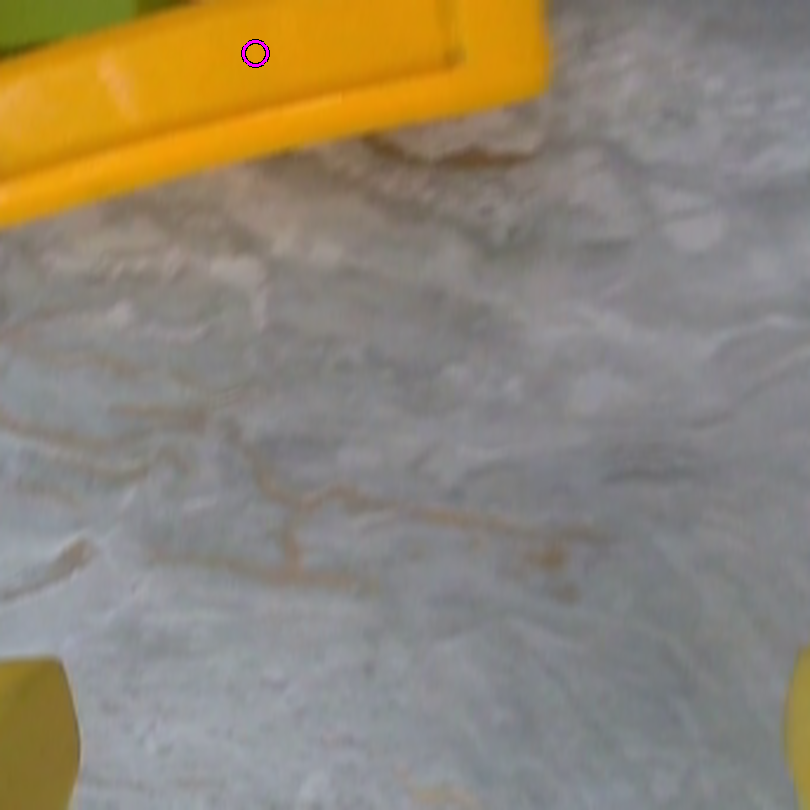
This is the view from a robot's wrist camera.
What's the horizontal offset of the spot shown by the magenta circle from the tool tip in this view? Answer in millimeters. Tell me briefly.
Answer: Probably 28 millimeters to the left.
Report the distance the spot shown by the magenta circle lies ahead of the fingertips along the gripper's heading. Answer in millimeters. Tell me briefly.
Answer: 90 millimeters in the pointing direction.
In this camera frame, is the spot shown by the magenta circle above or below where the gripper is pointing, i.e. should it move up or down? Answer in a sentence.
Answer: Go up to aim at the spot shown by the magenta circle.
